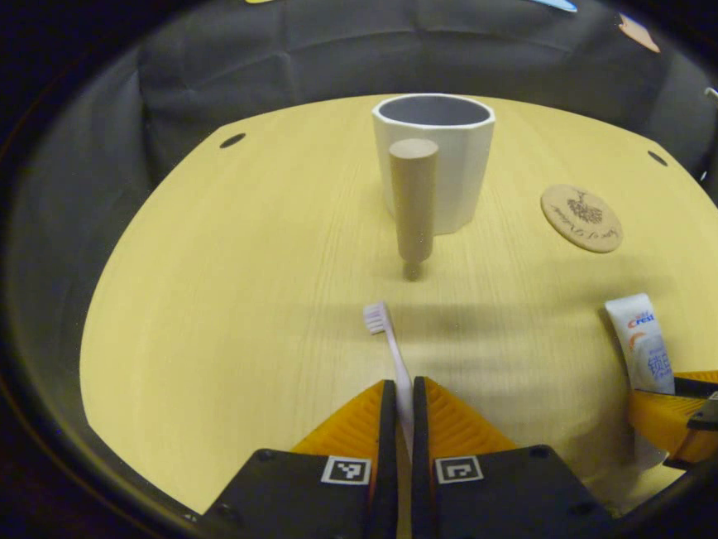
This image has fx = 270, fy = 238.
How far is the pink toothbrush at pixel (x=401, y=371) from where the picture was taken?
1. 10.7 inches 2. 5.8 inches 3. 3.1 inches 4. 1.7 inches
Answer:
2
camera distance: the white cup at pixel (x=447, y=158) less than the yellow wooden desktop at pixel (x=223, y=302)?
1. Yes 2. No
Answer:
1
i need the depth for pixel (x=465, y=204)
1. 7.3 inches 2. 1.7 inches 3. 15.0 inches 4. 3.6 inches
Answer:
1
